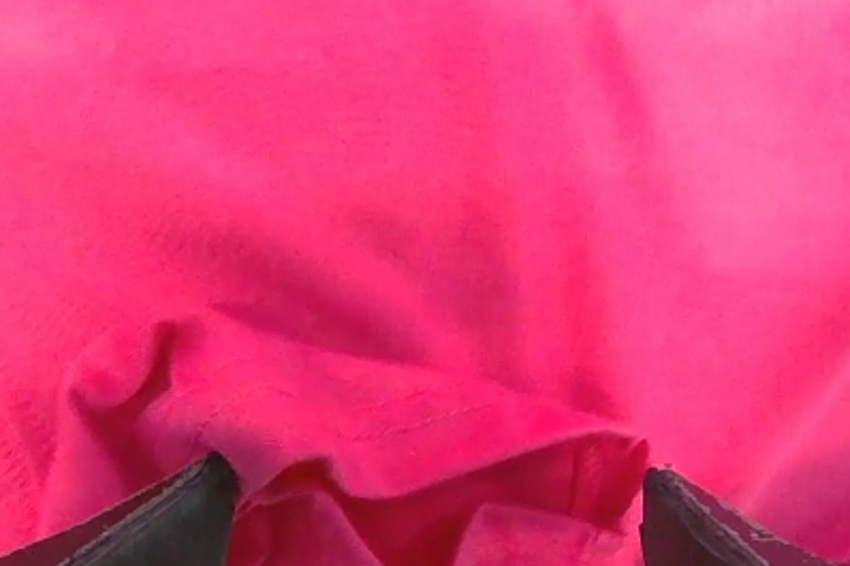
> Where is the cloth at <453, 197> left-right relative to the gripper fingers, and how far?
0.2 cm right, roughly.
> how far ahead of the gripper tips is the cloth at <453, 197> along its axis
6.9 cm along the approach axis.
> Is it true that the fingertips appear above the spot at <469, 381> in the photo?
No.
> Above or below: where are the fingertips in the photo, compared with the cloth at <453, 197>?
The fingertips appear below the cloth at <453, 197> in the photo.
